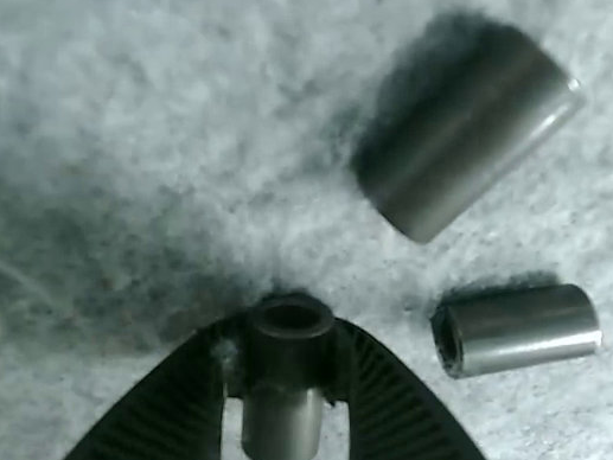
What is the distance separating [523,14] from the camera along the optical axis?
8.5cm

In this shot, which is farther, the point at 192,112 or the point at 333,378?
the point at 333,378

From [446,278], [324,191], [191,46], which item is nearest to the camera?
[191,46]

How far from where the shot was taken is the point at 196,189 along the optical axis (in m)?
0.094

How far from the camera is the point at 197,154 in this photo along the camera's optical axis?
0.295ft

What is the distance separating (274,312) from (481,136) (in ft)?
0.179

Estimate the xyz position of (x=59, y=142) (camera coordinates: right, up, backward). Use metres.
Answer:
(-0.038, 0.014, -0.084)

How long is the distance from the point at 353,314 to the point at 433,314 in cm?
2.0

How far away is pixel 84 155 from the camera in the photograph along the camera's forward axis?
0.284ft

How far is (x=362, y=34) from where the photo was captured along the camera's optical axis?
0.082 metres

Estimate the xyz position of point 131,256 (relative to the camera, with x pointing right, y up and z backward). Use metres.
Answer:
(-0.033, -0.005, -0.101)

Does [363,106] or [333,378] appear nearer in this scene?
[363,106]

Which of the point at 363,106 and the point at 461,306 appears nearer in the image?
the point at 363,106

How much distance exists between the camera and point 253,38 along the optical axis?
8.0 cm

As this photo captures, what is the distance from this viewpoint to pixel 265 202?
0.323 ft

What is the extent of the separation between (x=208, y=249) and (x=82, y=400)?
52mm

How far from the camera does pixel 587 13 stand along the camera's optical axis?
0.285 feet

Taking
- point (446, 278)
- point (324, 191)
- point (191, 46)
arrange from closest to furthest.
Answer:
point (191, 46) → point (324, 191) → point (446, 278)

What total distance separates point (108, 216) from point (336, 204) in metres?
0.041

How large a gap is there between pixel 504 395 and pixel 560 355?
0.041 meters

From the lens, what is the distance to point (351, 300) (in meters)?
0.120

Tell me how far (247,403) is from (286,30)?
0.073 meters

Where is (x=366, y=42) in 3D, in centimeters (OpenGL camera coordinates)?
(0.9, 2.9, -8.3)
